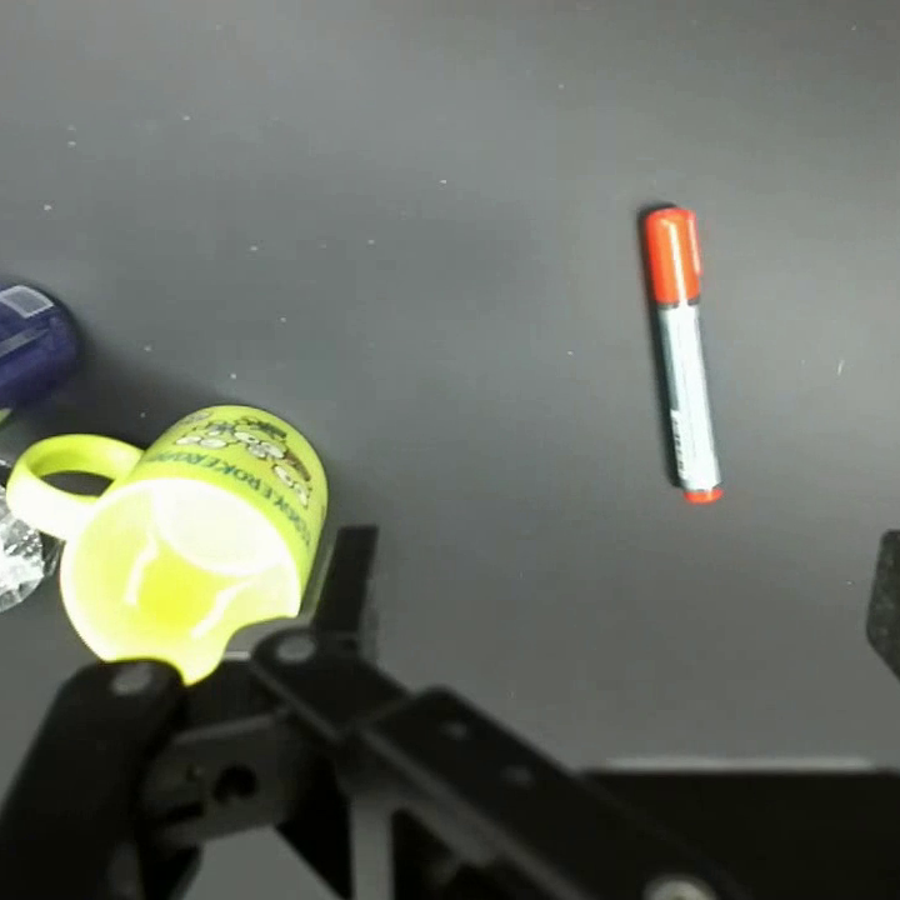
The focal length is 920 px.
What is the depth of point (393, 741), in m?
0.09
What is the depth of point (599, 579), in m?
0.45
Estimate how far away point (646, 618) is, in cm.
45.6
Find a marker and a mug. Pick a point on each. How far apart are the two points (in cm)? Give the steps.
Marker: pixel (685, 363), depth ≈ 39.8 cm
Mug: pixel (238, 468), depth ≈ 34.5 cm
Difference in the image plane ≈ 18.7 cm
Depth difference = 39.8 - 34.5 = 5.3 cm
Distance = sqrt(difference in the image plane^2 + depth difference^2) = sqrt(18.7^2 + 5.3^2) = 19.4 cm
